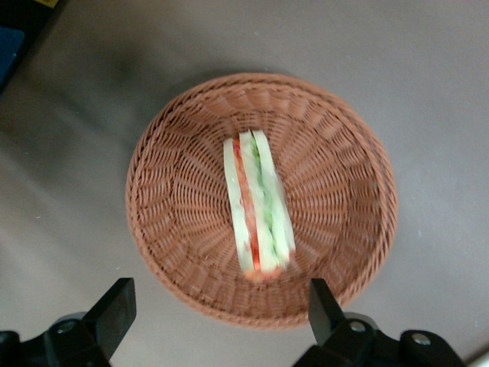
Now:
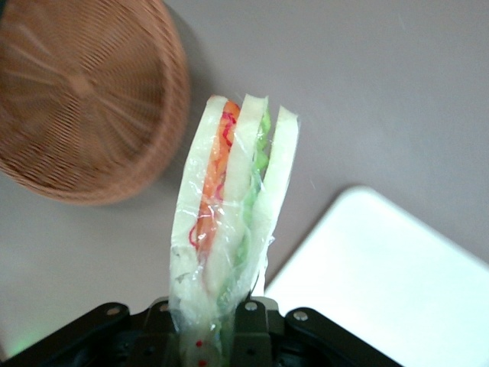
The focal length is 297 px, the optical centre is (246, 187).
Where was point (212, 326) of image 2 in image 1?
moved
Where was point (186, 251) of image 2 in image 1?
moved
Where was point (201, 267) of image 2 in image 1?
moved
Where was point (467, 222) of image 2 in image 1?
out of view
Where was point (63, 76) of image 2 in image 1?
hidden
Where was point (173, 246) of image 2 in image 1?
moved
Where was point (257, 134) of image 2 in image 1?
moved
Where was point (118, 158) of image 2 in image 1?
hidden
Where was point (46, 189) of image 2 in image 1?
[205, 307]
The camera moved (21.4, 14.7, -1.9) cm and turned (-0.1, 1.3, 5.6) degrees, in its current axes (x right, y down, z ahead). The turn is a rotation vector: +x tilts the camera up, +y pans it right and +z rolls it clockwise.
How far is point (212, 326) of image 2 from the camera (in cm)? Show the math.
Match in image 1: it moved, so can't triangulate
Depth ≈ 11.5 cm
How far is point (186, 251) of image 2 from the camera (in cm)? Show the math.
Match in image 1: it moved, so can't triangulate
Depth ≈ 12.5 cm
